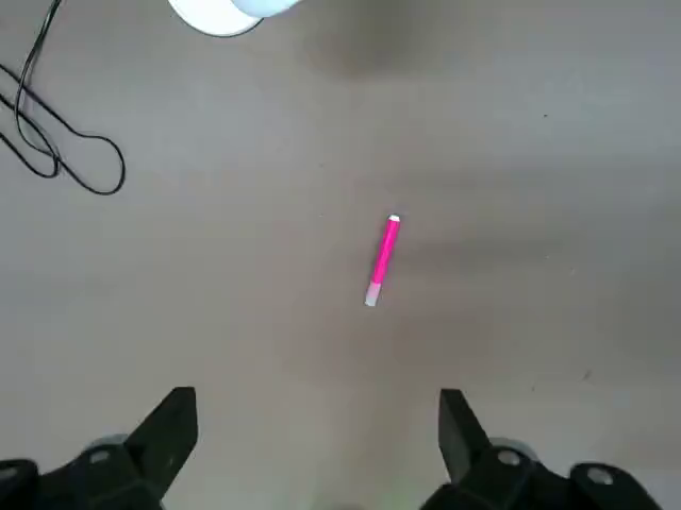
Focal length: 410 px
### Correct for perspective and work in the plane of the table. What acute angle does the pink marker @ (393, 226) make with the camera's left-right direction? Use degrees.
About 75 deg

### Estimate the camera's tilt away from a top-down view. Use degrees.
About 14 deg

